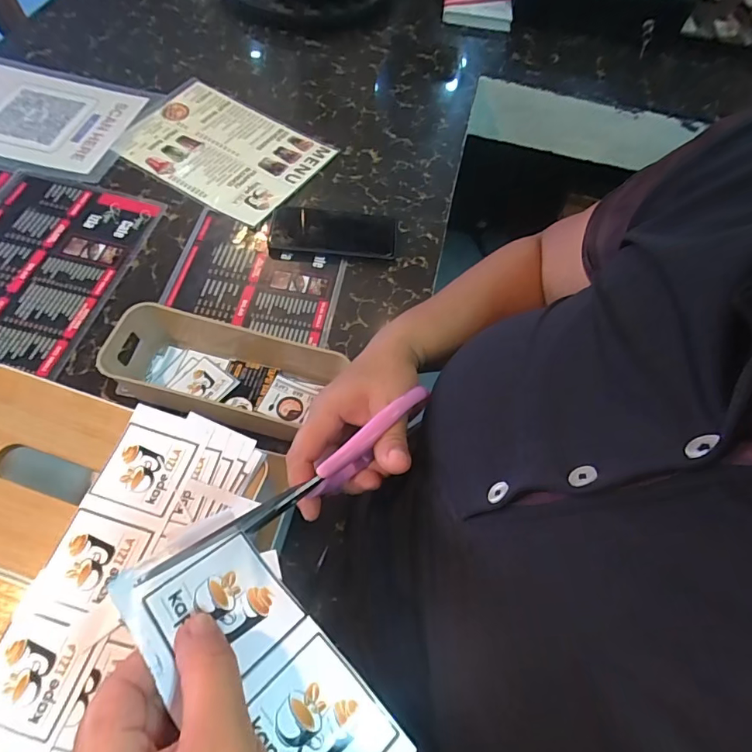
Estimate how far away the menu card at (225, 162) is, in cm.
71.4
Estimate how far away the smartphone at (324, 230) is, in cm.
63.1
